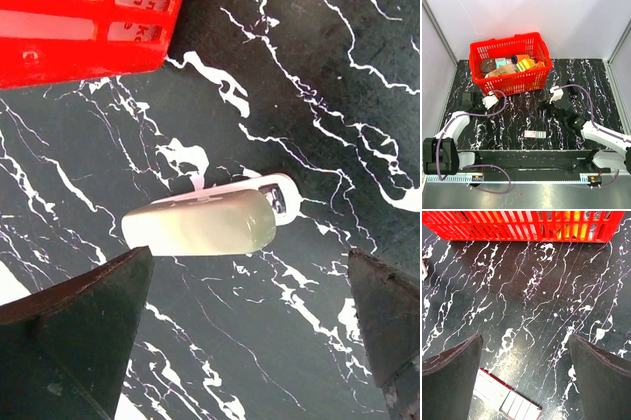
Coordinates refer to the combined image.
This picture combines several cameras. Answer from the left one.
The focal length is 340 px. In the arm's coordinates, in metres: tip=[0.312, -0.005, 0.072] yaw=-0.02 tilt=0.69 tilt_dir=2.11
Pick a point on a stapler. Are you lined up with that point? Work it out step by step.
Stapler: pixel (204, 223)
Spot straight below the gripper: (256, 249)
Gap right in the picture ≈ -0.028 m
Gap up in the picture ≈ 0.007 m
Picture right, in the arm's axes = (cos(yaw), sin(yaw)) = (cos(-0.02), sin(-0.02)) = (1.000, -0.020)
Picture up, in the arm's axes = (-sin(yaw), cos(yaw)) = (0.020, 1.000)
Move = gap right × picture right + gap up × picture up = -0.028 × (1.000, -0.020) + 0.007 × (0.020, 1.000) = (-0.028, 0.008) m
Goal = tip + move = (0.312, -0.005) + (-0.028, 0.008) = (0.284, 0.003) m
Length of the move = √((-0.028)² + 0.008²) = 0.029 m
Lined up (within 0.02 m)? 0.029 ≥ 0.02, so no
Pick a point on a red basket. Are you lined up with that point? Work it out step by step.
Red basket: pixel (68, 35)
Spot straight below the gripper: (256, 249)
Gap right in the picture ≈ -0.064 m
Gap up in the picture ≈ 0.088 m
Picture right, in the arm's axes = (cos(yaw), sin(yaw)) = (cos(-0.02), sin(-0.02)) = (1.000, -0.020)
Picture up, in the arm's axes = (-sin(yaw), cos(yaw)) = (0.020, 1.000)
Move = gap right × picture right + gap up × picture up = -0.064 × (1.000, -0.020) + 0.088 × (0.020, 1.000) = (-0.062, 0.089) m
Goal = tip + move = (0.312, -0.005) + (-0.062, 0.089) = (0.250, 0.084) m
Length of the move = √((-0.062)² + 0.089²) = 0.108 m
Lined up (within 0.02 m)? 0.108 ≥ 0.02, so no
